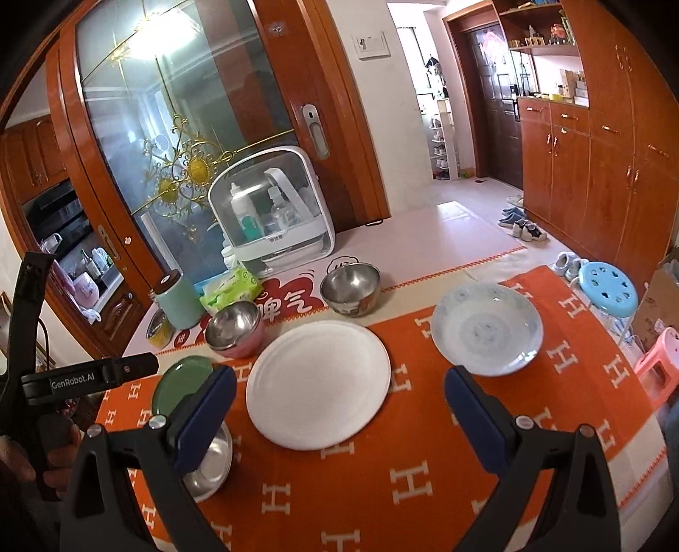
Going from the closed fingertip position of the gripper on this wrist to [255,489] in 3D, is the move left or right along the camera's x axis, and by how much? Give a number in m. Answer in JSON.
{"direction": "left", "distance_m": 0.116}

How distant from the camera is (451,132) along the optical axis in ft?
8.101

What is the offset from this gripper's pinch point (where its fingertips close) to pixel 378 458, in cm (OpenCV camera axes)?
(4.5, 16.6, 13.9)

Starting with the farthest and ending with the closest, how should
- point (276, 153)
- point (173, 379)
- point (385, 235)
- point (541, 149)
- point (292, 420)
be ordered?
point (541, 149) > point (385, 235) > point (276, 153) > point (173, 379) > point (292, 420)

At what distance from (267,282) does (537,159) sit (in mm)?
2068

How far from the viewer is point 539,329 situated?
0.294 m

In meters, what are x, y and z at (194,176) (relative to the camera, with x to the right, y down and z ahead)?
(-0.429, -0.339, 0.618)

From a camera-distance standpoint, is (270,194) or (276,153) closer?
(276,153)

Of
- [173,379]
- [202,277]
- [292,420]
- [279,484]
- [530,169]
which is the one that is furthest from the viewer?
[530,169]

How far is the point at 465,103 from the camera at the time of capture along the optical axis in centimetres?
215.4

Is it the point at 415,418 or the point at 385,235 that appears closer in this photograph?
the point at 415,418

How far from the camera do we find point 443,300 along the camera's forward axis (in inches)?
15.62

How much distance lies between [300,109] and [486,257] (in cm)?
58.4

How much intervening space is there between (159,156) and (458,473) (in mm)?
976

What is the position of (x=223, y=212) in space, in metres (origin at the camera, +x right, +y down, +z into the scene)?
(-0.283, -0.195, 0.563)

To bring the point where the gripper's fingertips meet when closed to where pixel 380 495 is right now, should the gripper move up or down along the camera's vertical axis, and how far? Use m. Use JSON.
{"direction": "down", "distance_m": 0.197}

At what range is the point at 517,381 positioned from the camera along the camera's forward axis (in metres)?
0.280

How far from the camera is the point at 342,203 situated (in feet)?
2.358

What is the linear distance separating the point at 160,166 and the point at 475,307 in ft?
2.923

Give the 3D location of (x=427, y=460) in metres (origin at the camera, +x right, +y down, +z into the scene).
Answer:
(0.103, 0.198, 0.248)

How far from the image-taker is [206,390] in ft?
0.293

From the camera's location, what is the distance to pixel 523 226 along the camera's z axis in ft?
5.259

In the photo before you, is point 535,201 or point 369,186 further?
point 535,201

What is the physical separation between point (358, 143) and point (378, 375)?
22.68 inches

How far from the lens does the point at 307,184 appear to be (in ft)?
1.786

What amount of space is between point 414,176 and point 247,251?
0.512 m

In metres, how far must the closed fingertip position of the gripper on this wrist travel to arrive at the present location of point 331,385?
0.262
